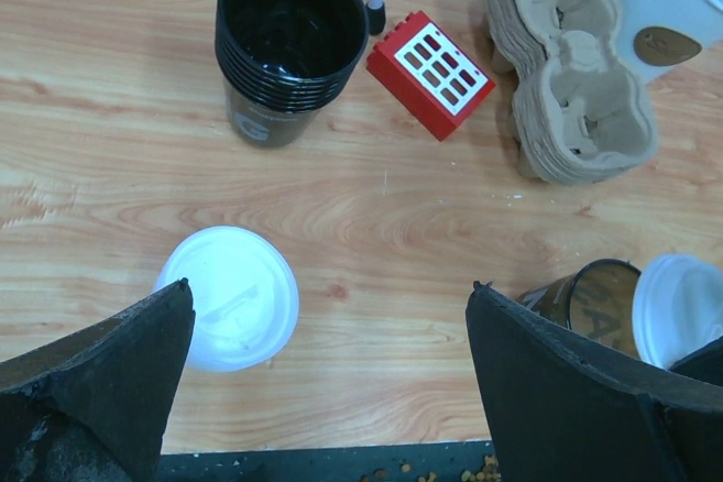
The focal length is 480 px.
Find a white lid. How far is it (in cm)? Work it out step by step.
Pixel: (233, 266)
Opposite edges: (201, 231), (259, 362)
Size in pixels = √((259 − 201)² + (362 − 231)²) = 143 px
True size ≈ 9.1 cm
Distance = focal length × true size / size in pixels = 480 × 9.1 / 143 = 30.5 cm
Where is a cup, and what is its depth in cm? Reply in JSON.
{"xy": [292, 15], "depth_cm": 32.6}
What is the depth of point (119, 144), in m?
0.36
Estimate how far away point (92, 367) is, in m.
0.09
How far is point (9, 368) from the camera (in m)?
0.08
